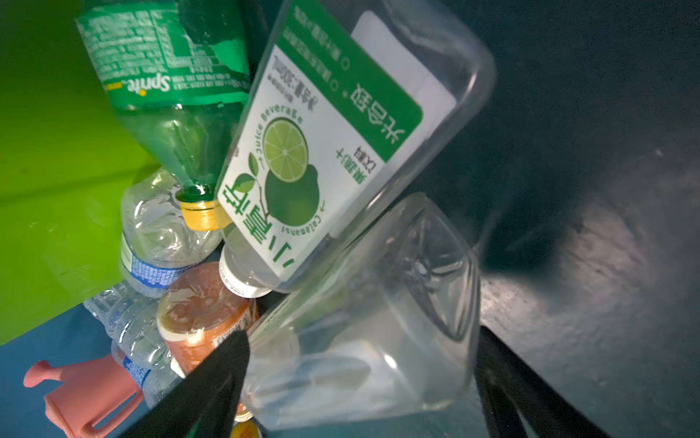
sideways and up-down end effector shift to the green plastic bottle at pixel (x=166, y=50) = Left 7 cm / up 9 cm.
the green plastic bottle at pixel (x=166, y=50) distance along gripper axis = 5 cm.
